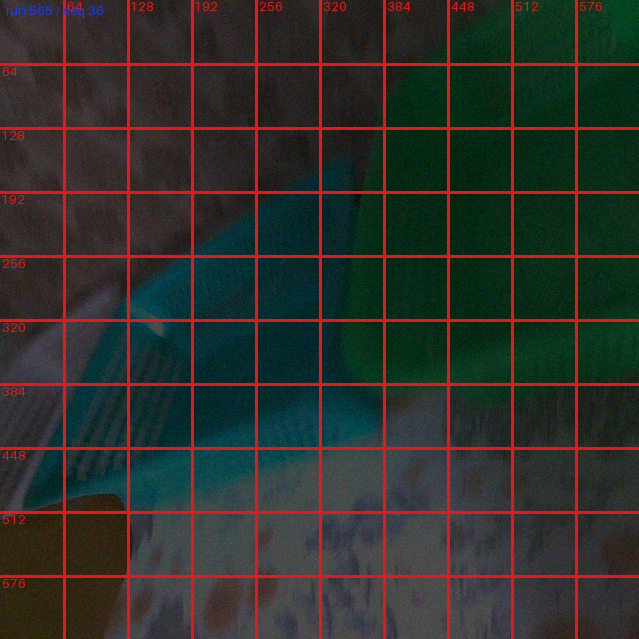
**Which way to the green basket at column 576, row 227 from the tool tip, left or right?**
Right

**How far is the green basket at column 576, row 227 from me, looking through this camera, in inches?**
15.1 inches

